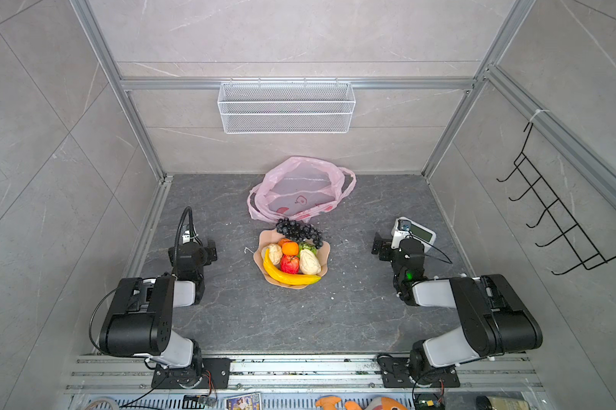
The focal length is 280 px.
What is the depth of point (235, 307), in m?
0.867
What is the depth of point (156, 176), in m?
1.239
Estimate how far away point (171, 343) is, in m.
0.556
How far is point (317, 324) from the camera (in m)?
0.833
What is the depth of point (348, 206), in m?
1.120
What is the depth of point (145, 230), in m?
1.098
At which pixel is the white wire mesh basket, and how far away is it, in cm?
(247, 111), 90.1 cm
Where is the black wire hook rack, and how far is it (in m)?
(569, 227), 0.638 m
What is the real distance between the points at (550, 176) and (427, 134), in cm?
45.4
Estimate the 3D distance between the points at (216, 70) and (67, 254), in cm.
68.8
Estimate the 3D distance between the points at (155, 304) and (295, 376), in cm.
48.3
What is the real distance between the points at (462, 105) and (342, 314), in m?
0.842
